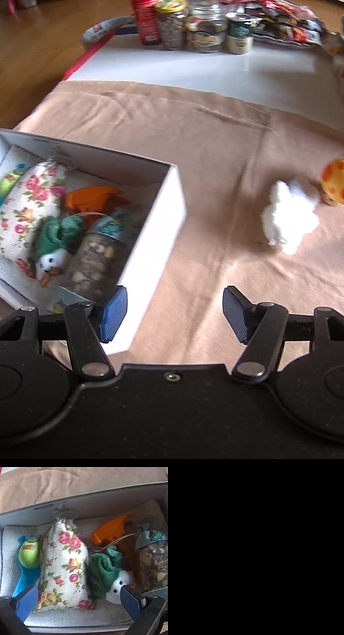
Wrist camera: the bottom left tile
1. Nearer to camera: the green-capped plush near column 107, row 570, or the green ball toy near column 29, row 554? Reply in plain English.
Comparing how far the green-capped plush near column 107, row 570 and the green ball toy near column 29, row 554 are from the camera, the nearer is the green-capped plush.
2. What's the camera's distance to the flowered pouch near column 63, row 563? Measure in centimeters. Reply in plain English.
The depth of the flowered pouch near column 63, row 563 is 25.9 cm.
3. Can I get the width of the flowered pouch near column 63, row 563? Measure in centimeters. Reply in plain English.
Edge to edge, the flowered pouch near column 63, row 563 spans 7.4 cm.
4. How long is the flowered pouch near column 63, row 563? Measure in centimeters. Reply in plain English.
The estimated length of the flowered pouch near column 63, row 563 is 14.8 cm.
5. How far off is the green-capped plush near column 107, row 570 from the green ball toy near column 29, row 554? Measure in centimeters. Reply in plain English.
The vector from the green ball toy near column 29, row 554 to the green-capped plush near column 107, row 570 has a length of 13.3 cm.
